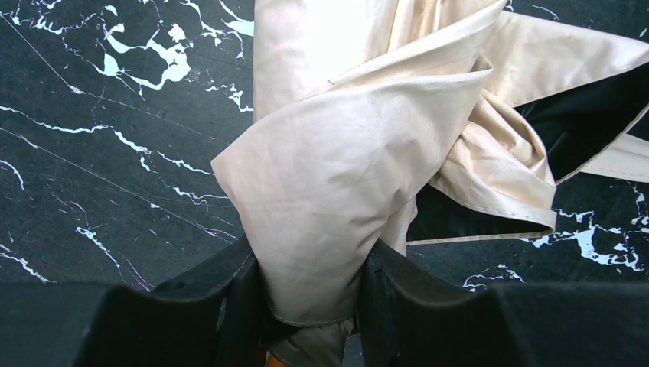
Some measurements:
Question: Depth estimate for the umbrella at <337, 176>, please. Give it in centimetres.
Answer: 8.9 centimetres

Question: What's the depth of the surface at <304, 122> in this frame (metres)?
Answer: 0.087 metres

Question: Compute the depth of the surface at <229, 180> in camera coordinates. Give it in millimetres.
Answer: 101 millimetres

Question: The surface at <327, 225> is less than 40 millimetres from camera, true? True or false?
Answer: False

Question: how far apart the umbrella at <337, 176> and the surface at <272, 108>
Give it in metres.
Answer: 0.027 metres

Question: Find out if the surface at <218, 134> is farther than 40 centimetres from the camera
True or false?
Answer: False

